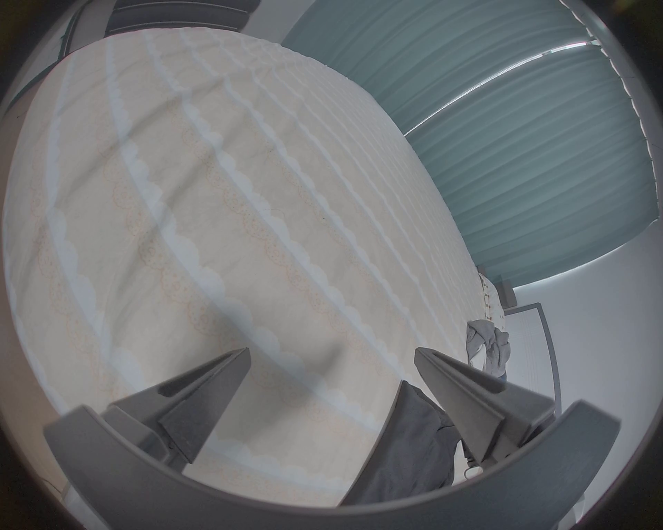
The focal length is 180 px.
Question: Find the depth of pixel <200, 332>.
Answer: 96 millimetres

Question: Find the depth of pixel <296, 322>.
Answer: 143 millimetres

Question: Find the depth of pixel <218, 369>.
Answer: 63 millimetres

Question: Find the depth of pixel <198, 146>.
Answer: 124 millimetres

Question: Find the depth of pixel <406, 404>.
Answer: 185 millimetres

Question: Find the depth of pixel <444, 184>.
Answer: 1221 millimetres

